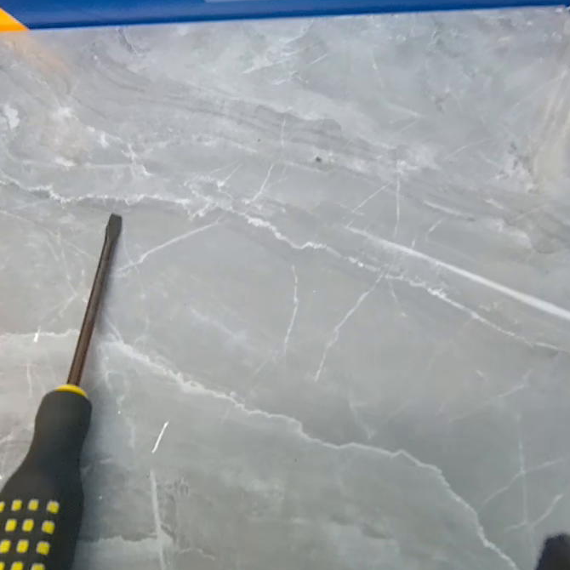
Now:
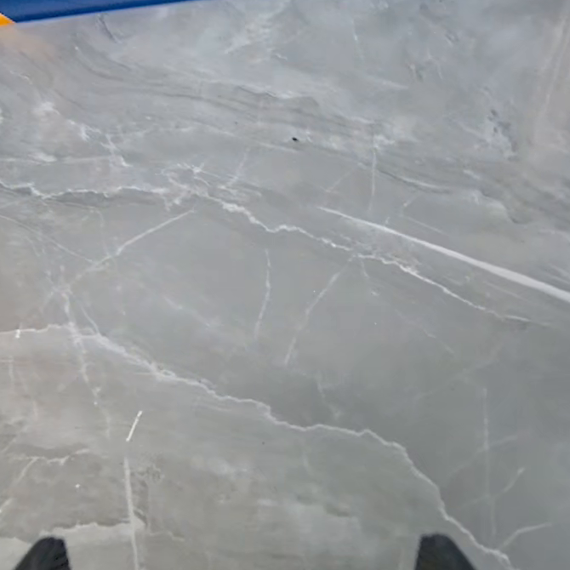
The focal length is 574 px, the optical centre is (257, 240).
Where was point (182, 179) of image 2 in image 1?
[205, 191]
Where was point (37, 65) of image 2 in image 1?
[55, 71]
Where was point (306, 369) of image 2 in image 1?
[337, 387]
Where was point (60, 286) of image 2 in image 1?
[81, 291]
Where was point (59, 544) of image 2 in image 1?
on the gripper
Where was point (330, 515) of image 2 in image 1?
[367, 536]
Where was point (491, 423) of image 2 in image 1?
[526, 448]
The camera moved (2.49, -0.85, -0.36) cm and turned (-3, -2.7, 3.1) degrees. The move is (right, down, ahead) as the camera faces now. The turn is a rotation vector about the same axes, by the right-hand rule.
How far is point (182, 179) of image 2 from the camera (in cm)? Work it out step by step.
Match in image 1: (205, 191)
Lens distortion: small
With the camera's turn undone = (205, 191) rotated by (3, 2.7, -3.1) degrees = (229, 163)
Shift in x = 229 - 182 = 47 px
Pixels from centre = 229 - 257 = -28 px
Depth = (focal length * move right - pixels from centre * move ahead) / shift = (574 * 2.49 - (-28) * (-0.36)) / 47 = (1429.26 - 10.08) / 47 = 1419.18 / 47 = 30.2 cm
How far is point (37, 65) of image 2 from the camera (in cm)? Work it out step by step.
Match in image 1: (55, 71)
Lens distortion: small, but non-square pixels can throw off triangulation
Depth by eye ≈ 37.8 cm
